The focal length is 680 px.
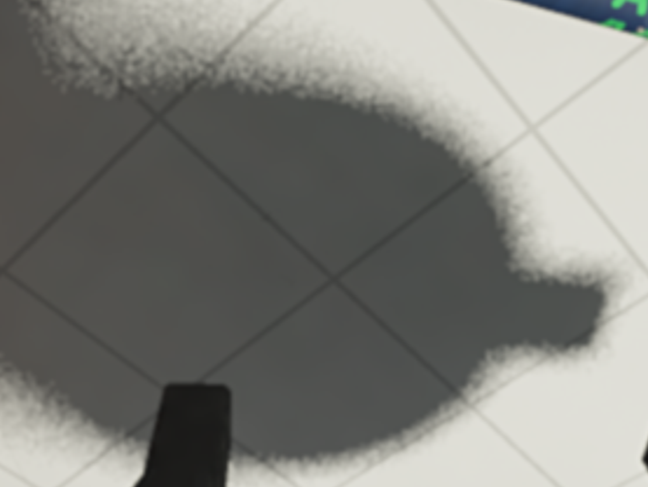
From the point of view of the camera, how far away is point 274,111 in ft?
0.359

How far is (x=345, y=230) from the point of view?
0.398ft

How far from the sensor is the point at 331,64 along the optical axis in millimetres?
106

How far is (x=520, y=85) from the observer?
10.9 cm

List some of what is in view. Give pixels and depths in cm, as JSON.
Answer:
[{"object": "pen", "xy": [637, 3], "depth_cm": 9.5}]

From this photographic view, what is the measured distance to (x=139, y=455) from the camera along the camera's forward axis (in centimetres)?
14.8

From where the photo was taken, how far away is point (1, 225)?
11.7 cm

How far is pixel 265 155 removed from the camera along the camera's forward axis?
11.3cm

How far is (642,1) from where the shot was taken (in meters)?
0.095
